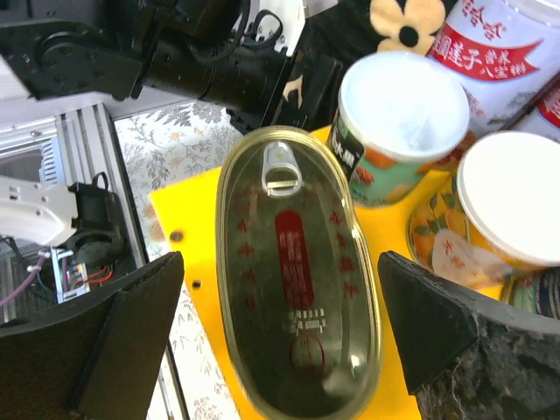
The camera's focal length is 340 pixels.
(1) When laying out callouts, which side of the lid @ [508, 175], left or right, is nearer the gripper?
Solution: left
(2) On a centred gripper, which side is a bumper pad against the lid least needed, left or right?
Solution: left
